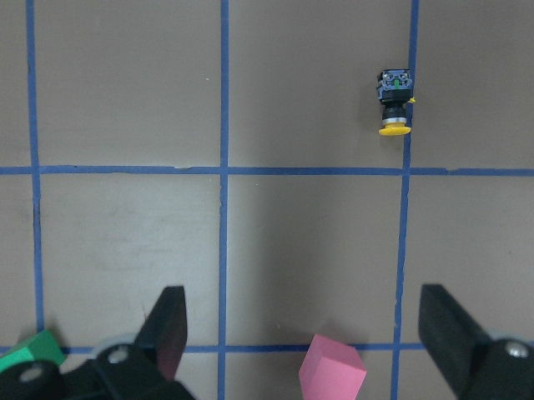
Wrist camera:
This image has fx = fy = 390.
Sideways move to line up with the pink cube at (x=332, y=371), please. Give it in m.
0.053 m right
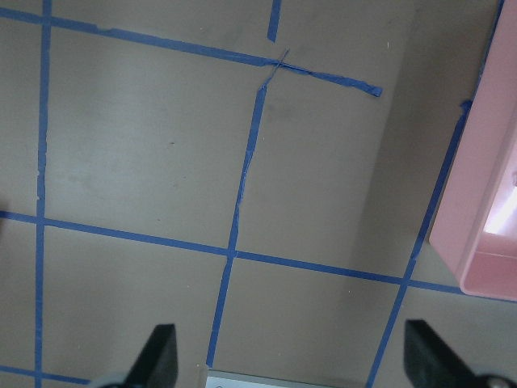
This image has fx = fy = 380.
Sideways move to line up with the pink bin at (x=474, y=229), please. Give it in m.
0.203 m right
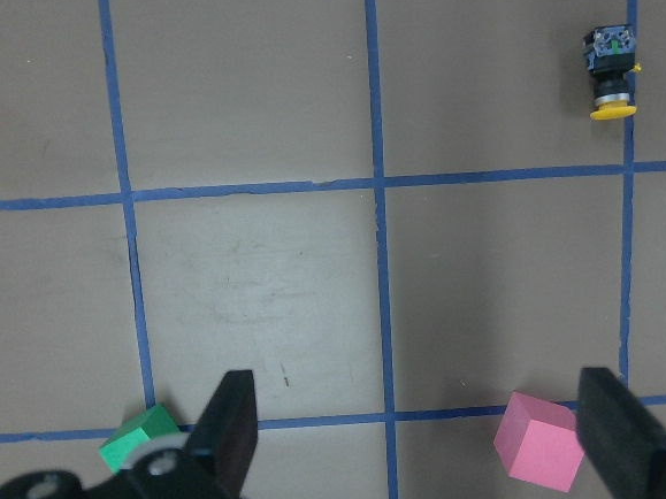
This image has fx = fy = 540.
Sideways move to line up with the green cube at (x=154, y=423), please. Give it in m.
0.231 m left
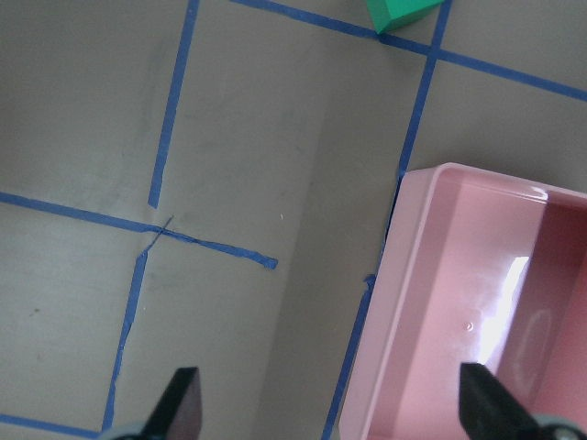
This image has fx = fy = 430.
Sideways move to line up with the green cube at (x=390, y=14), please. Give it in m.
0.068 m right
